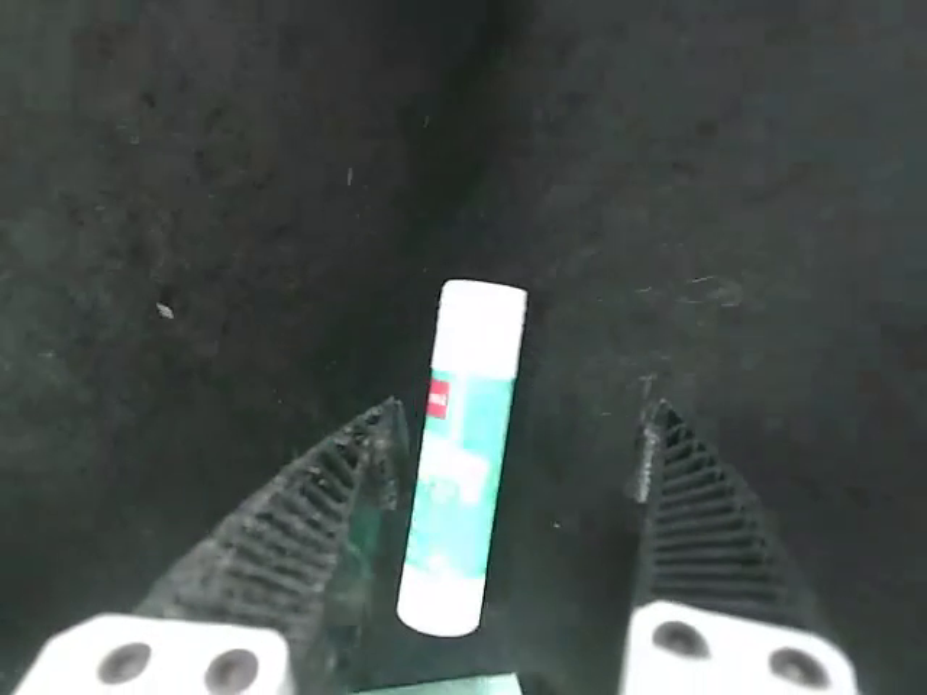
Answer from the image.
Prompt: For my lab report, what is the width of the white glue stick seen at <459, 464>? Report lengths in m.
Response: 0.020 m.

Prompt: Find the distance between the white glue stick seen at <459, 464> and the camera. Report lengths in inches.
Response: 6.1 in.

